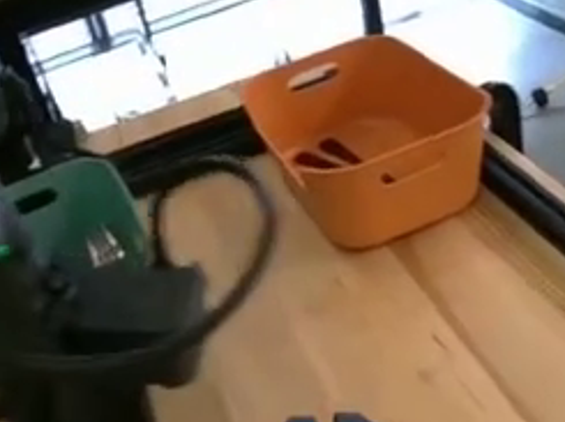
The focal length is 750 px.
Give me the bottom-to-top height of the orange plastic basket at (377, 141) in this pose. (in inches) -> It stands 3.0 inches high.
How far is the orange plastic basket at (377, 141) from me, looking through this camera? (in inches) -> 26.2 inches, roughly.
